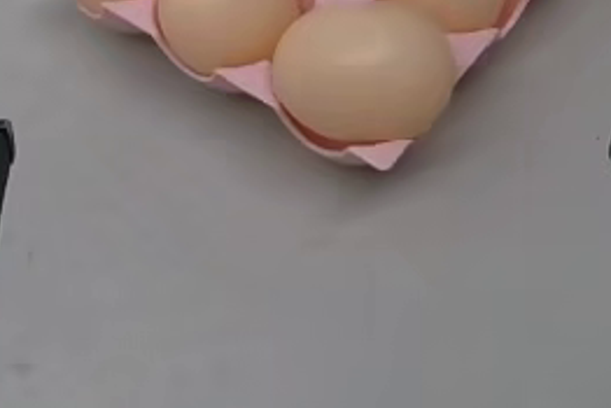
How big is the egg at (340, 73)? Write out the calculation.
Physical size ≈ 4.9 cm
Edge pixels: (271, 73), (455, 73)
Apparent size = 455 - 271 = 184 px
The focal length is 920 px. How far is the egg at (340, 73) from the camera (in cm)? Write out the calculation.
Distance = focal length · physical size / apparent size = 920 · 4.9 / 184 = 24.5 cm
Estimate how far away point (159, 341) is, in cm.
23.4
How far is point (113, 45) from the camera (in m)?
0.306
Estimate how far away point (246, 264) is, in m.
0.248
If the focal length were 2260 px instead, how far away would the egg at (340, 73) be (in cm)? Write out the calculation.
Distance = focal length · physical size / apparent size = 2260 · 4.9 / 184 = 60.2 cm
